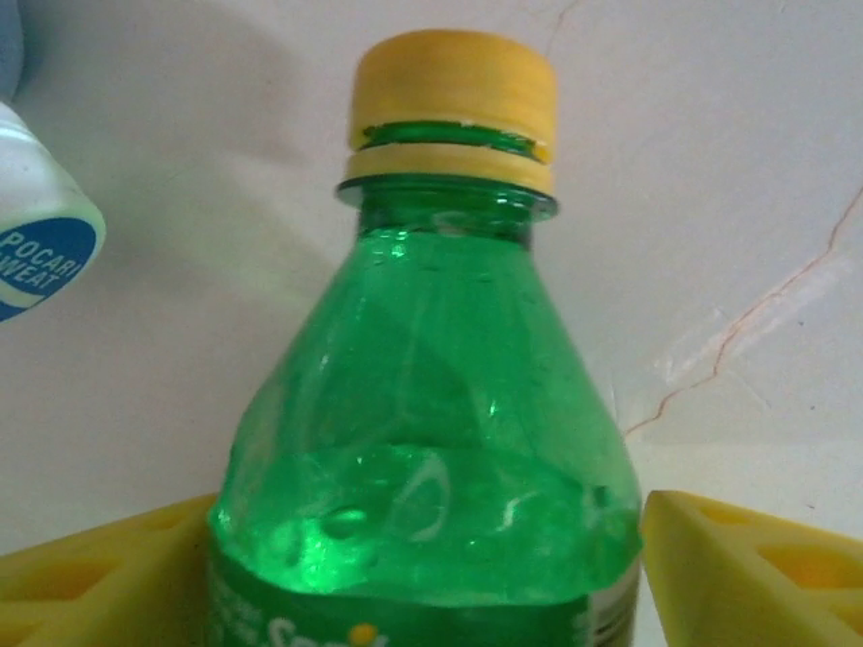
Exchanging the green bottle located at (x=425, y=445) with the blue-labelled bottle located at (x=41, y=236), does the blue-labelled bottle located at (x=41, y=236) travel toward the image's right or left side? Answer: right
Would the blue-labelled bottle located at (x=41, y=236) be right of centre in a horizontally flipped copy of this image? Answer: yes
